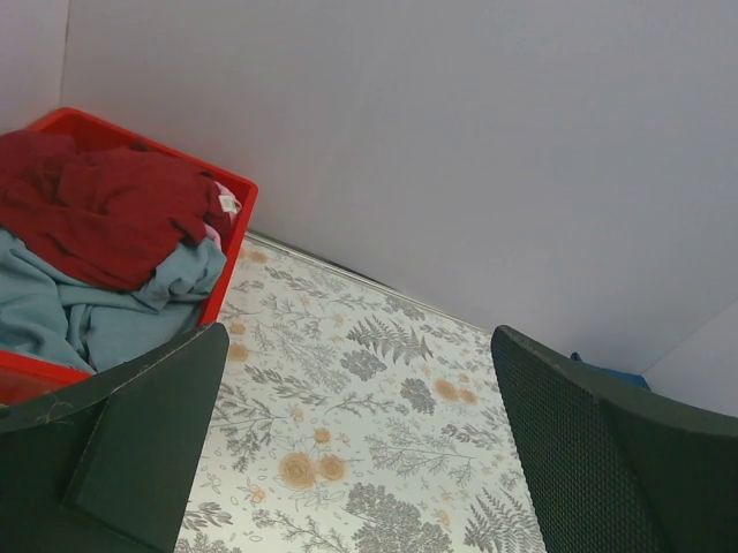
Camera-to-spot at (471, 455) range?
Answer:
The spot at (471, 455) is at a depth of 0.600 m.
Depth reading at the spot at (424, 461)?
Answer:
Looking through the camera, the spot at (424, 461) is about 0.557 m away.
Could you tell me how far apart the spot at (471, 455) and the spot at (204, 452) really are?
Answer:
A straight line from the spot at (471, 455) to the spot at (204, 452) would be 0.347 m long.
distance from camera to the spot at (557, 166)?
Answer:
The distance from the camera to the spot at (557, 166) is 0.704 m.
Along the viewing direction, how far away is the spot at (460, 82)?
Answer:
The spot at (460, 82) lies at roughly 0.632 m from the camera.
